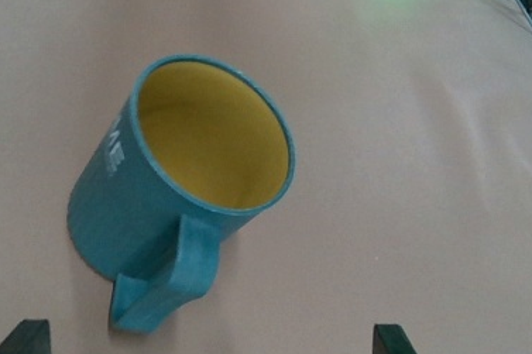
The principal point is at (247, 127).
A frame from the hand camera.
### Estimate the handle's position minus the fingertip point, component-wise along the camera axes x right, y down, z forward, in centimeters.
(-3.3, 1.2, 6.5)

### Suppose the fingertips of the gripper sit at the origin. Along the camera axes, x right, y down, z forward, where is the mug, in centimeters?
(-1.8, -4.6, 12.6)

